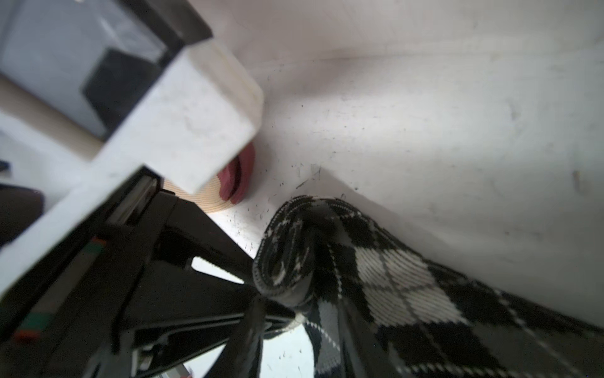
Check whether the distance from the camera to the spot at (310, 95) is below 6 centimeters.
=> no
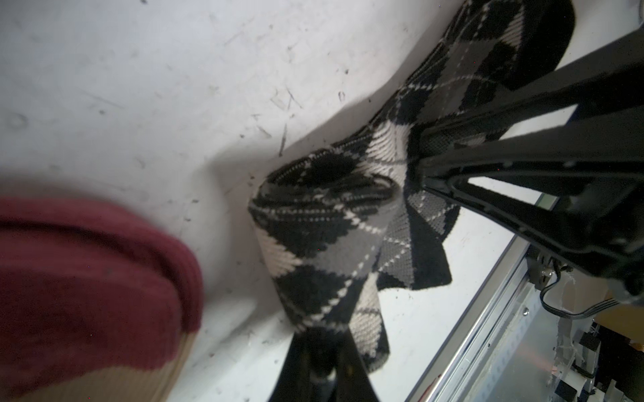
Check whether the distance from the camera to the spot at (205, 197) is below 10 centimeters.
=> yes
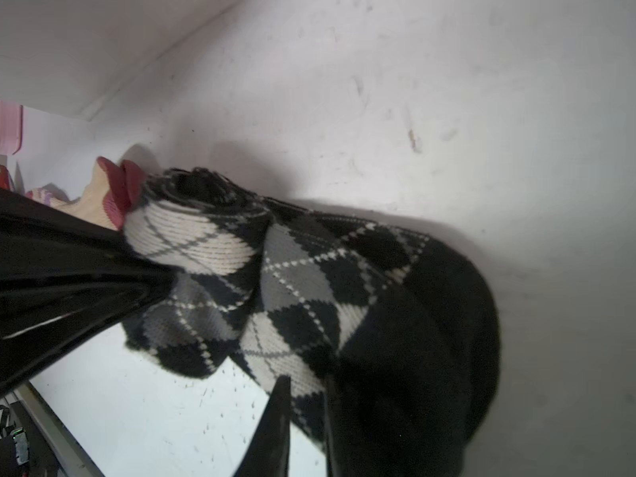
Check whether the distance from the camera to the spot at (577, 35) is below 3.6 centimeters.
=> no
